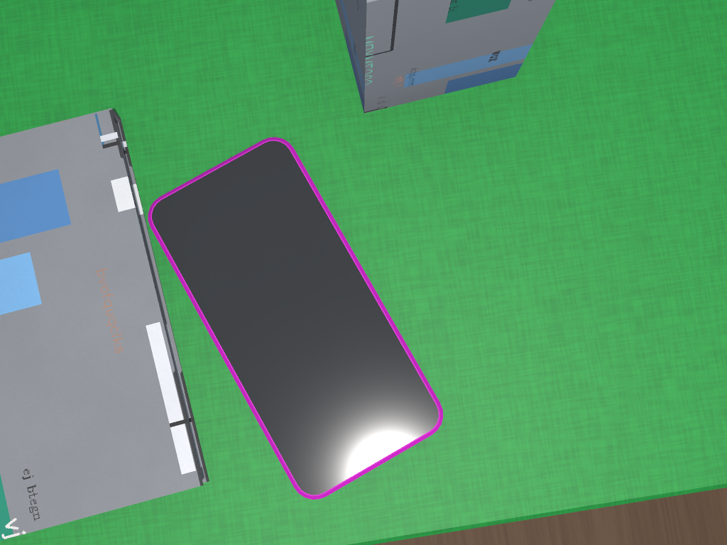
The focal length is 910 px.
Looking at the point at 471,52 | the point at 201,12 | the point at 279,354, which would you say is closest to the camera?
the point at 471,52

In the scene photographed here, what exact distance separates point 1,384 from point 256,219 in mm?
122

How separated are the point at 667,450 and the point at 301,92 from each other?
8.57 inches

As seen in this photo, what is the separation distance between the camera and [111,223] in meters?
0.374

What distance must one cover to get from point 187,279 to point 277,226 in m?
0.043

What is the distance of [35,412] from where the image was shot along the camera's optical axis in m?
0.365

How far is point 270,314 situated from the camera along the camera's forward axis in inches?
14.85

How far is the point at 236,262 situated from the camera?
1.245ft

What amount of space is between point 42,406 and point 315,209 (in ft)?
0.446

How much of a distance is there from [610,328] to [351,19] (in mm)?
167

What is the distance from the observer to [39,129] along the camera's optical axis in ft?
1.241

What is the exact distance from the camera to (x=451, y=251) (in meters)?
0.389

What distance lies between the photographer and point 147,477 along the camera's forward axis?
0.362 meters

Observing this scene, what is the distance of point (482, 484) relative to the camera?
1.239 ft

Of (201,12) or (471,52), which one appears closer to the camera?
(471,52)

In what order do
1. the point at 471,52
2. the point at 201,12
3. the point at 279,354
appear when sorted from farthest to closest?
the point at 201,12, the point at 279,354, the point at 471,52

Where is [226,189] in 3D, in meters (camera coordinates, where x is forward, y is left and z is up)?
(0.383, 0.058, 0.035)

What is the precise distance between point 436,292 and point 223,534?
5.26 inches

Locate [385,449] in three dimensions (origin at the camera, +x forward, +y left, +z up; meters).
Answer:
(0.371, -0.009, -0.072)

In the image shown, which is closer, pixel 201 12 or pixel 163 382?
pixel 163 382

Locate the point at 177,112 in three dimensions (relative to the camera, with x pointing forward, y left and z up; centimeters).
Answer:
(39.5, 8.1, 6.9)

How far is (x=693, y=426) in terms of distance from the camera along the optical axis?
38.1 cm

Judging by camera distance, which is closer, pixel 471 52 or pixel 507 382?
pixel 471 52
